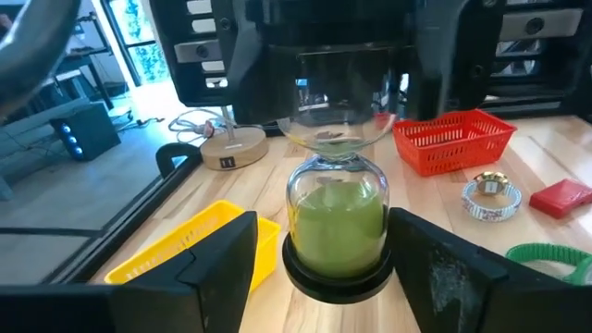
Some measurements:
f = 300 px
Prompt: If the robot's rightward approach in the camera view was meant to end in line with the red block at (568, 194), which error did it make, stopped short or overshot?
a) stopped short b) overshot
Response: a

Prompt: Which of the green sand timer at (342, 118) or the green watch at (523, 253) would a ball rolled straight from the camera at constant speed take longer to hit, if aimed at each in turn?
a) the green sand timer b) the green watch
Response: b

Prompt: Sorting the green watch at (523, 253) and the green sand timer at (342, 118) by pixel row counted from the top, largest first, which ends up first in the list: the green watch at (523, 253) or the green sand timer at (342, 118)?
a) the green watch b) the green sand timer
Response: a

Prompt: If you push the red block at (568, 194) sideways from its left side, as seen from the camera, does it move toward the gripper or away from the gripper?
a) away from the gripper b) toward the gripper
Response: a

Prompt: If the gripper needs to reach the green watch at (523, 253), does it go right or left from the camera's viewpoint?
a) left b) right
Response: b

